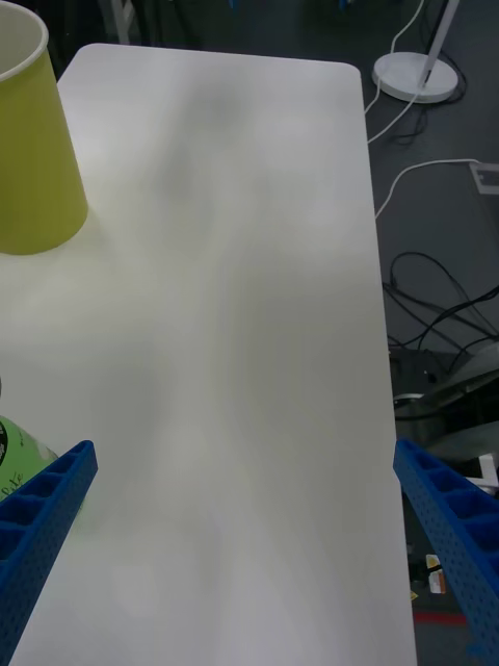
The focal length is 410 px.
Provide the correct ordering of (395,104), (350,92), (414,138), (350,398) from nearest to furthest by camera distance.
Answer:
(350,398), (350,92), (414,138), (395,104)

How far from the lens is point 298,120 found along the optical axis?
2.494 ft

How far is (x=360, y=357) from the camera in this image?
496mm

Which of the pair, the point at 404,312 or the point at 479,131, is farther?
the point at 479,131

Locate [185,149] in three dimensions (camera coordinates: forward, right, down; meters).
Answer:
(0.700, -0.107, -0.320)

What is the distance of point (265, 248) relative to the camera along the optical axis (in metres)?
0.586

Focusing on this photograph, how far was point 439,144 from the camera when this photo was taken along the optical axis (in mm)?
2014

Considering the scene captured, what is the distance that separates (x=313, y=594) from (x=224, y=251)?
42.3 centimetres

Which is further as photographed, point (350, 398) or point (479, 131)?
point (479, 131)

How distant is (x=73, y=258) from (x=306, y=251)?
1.069 ft

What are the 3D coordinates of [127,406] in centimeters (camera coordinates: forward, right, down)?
(45.3, -13.4, 7.9)

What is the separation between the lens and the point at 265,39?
8.176 feet

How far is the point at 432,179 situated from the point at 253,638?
2003mm

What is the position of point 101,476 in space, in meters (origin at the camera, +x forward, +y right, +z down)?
(0.412, -0.149, 0.143)

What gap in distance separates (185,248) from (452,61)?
9.065ft

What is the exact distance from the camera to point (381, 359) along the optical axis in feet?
1.627

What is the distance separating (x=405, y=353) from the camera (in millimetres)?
1148

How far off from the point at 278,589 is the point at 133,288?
1.254 ft

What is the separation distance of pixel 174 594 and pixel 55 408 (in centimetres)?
22.8

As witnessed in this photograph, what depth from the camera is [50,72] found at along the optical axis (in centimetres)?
44.6

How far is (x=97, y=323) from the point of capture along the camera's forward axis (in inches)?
20.04

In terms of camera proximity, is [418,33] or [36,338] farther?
[418,33]

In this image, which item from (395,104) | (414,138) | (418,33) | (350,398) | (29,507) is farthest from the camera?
(418,33)
